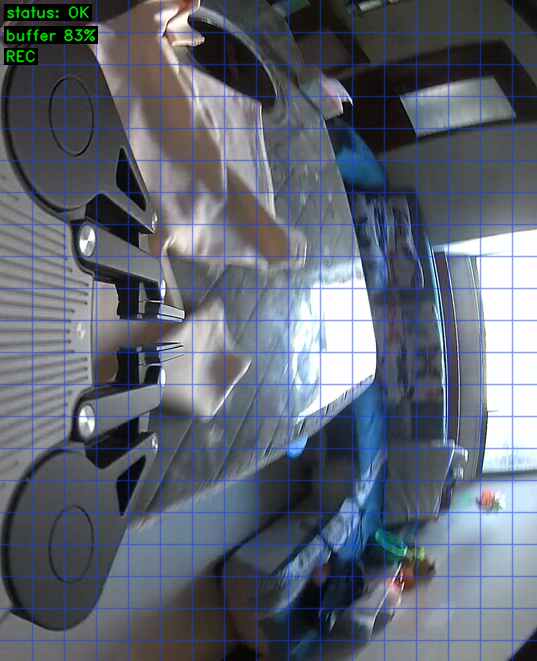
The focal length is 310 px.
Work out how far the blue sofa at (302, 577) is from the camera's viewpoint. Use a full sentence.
The blue sofa at (302, 577) sits 89.8cm from the camera.
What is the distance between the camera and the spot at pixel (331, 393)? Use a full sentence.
The spot at pixel (331, 393) has a depth from the camera of 45.9cm.
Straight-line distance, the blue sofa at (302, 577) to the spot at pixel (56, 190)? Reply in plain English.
Straight-line distance, the blue sofa at (302, 577) to the spot at pixel (56, 190): 133.2cm.
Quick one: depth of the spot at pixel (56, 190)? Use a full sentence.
Seen from the camera, the spot at pixel (56, 190) lies at a depth of 4.3cm.
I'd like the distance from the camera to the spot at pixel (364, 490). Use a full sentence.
From the lens, the spot at pixel (364, 490) is about 140.0cm away.
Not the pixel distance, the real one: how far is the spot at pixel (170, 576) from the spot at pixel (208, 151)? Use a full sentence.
The 3D distance between the spot at pixel (170, 576) and the spot at pixel (208, 151) comes to 129.4cm.
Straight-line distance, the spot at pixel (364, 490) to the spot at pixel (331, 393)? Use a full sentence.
In the real scene, the spot at pixel (364, 490) and the spot at pixel (331, 393) are separated by 130.2cm, point to point.
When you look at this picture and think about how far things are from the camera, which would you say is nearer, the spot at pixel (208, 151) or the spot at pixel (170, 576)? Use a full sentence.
From the camera's viewpoint, the closer of the spot at pixel (208, 151) and the spot at pixel (170, 576) is the spot at pixel (208, 151).
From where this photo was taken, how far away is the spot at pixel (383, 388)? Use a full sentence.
The spot at pixel (383, 388) sits 169.1cm from the camera.
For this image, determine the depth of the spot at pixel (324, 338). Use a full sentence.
The spot at pixel (324, 338) sits 45.5cm from the camera.
